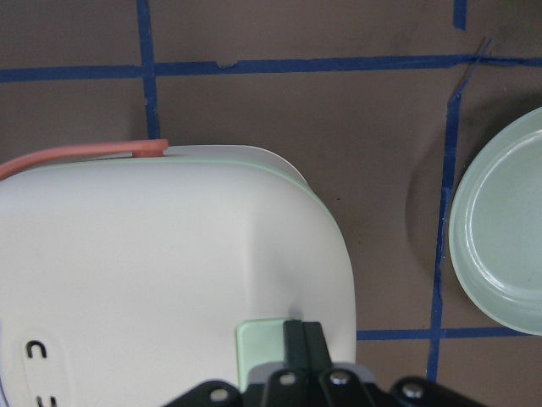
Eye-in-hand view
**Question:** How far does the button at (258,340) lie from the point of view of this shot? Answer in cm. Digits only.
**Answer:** 15.9

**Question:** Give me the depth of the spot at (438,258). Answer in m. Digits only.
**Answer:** 0.342

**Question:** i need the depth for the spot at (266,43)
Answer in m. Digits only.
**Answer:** 0.304

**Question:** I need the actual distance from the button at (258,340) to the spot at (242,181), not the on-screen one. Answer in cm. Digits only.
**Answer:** 6.5

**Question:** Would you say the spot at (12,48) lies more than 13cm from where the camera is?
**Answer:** Yes

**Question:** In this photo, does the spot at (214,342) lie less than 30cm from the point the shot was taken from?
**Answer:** Yes

